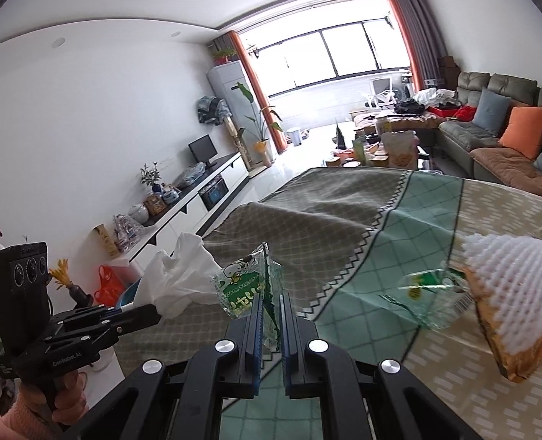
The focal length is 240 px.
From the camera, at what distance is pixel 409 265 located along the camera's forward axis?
189 mm

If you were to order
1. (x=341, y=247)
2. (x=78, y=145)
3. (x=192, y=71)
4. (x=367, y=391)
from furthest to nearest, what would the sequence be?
(x=192, y=71) → (x=78, y=145) → (x=341, y=247) → (x=367, y=391)

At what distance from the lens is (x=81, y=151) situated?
136.8 centimetres

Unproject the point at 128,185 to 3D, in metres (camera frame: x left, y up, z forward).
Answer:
(1.240, 0.330, 1.779)

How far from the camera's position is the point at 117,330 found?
0.143m

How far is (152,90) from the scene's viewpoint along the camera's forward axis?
2.072 m

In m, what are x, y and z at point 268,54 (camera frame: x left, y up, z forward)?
(0.040, 3.352, 3.912)

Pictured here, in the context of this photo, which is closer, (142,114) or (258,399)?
(258,399)

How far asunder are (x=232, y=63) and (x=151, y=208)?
2401 mm

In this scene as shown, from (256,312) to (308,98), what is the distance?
4.804m

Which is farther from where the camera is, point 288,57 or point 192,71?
point 288,57

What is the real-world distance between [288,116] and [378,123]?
3.272 metres

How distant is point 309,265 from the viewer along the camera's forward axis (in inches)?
9.40

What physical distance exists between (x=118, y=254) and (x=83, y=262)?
29.7 cm

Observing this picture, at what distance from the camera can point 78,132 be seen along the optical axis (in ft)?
4.374

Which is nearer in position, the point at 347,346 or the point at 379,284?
the point at 347,346

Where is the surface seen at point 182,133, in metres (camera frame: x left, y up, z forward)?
(1.007, 1.011, 2.465)

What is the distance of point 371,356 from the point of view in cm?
13.3

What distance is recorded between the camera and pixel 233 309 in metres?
0.134

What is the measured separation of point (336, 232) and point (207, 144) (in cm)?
275.4

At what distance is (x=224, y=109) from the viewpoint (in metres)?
2.817

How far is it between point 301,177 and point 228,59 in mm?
3418

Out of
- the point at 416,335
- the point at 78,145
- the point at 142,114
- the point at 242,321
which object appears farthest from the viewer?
the point at 142,114
